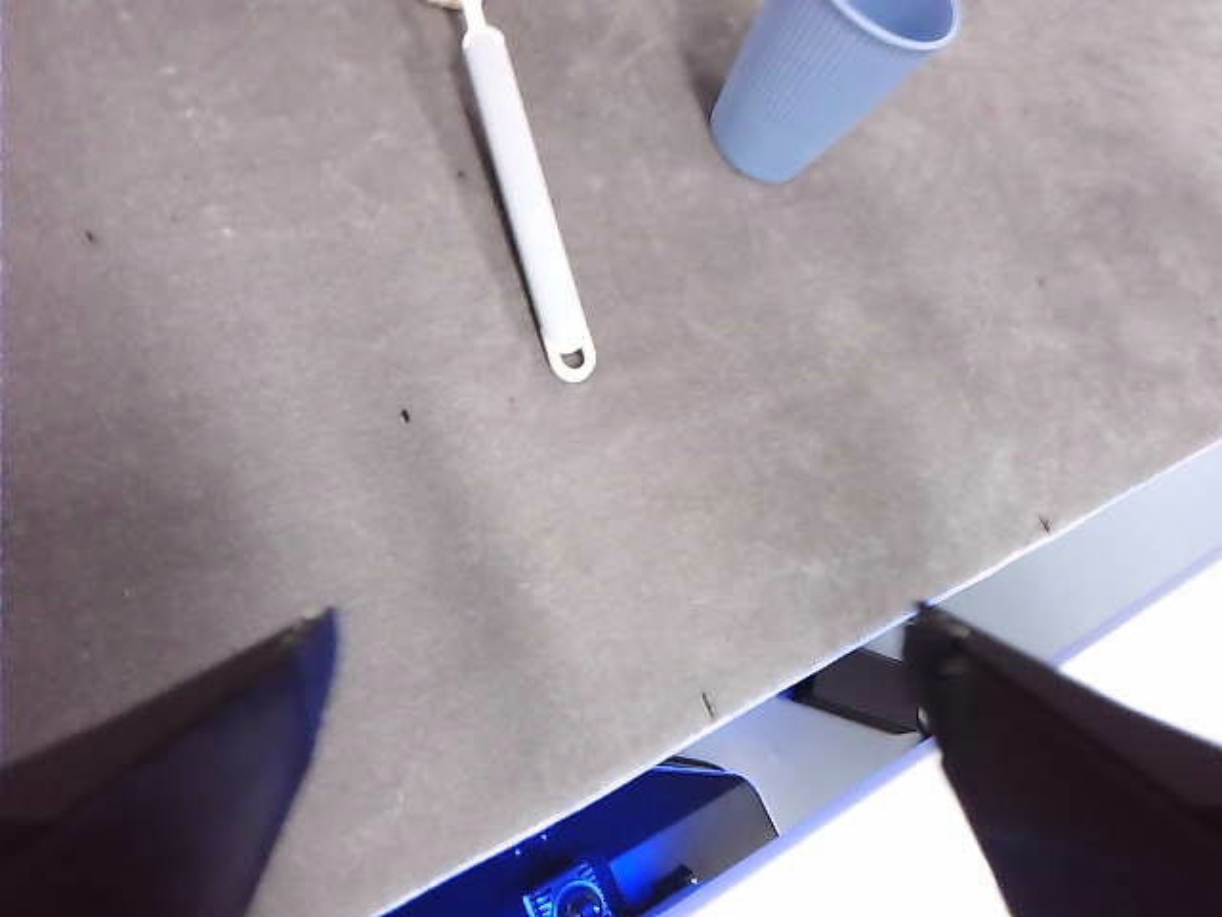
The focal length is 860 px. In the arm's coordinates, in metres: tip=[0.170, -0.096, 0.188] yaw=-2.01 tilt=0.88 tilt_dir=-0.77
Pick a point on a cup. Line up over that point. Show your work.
Cup: pixel (816, 62)
Going straight down, the gripper lands at: (420, 791)
Offset right in the picture ≈ 0.130 m
Offset up in the picture ≈ 0.299 m
Picture right, in the arm's axes = (cos(yaw), sin(yaw)) = (cos(-2.01), sin(-2.01)) = (-0.425, -0.905)
Picture up, in the arm's axes = (-sin(yaw), cos(yaw)) = (0.905, -0.425)
Move = offset right * picture right + offset up * picture up = 0.130 * (-0.425, -0.905) + 0.299 * (0.905, -0.425) = (0.215, -0.245) m
New position = tip + move = (0.170, -0.096) + (0.215, -0.245) = (0.385, -0.341) m
Distance to move = sqrt(0.215^2 + (-0.245)^2) = 0.326 m
Lined up to begin with (within 0.02 m)? 0.326 >= 0.02, so no
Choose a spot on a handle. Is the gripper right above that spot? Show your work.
Handle: pixel (499, 96)
Going straight down, the gripper lands at: (420, 791)
Offset right in the picture ≈ 0.001 m
Offset up in the picture ≈ 0.280 m
Picture right, in the arm's axes = (cos(yaw), sin(yaw)) = (cos(-2.01), sin(-2.01)) = (-0.425, -0.905)
Picture up, in the arm's axes = (-sin(yaw), cos(yaw)) = (0.905, -0.425)
Move = offset right * picture right + offset up * picture up = 0.001 * (-0.425, -0.905) + 0.280 * (0.905, -0.425) = (0.253, -0.120) m
New position = tip + move = (0.170, -0.096) + (0.253, -0.120) = (0.423, -0.216) m
Distance to move = sqrt(0.253^2 + (-0.120)^2) = 0.280 m
Lined up (within 0.02 m)? 0.280 >= 0.02, so no
